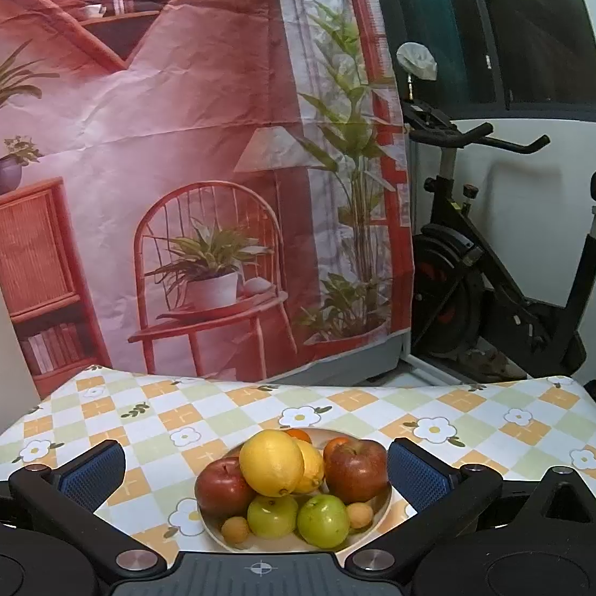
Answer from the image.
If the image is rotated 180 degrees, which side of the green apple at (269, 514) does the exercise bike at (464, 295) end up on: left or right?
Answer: Left.
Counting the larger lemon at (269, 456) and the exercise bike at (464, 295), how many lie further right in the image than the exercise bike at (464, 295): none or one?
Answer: None.
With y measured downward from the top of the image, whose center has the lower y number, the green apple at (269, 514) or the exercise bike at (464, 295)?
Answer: The exercise bike.
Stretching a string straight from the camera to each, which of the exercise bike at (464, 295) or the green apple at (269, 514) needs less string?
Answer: The green apple.
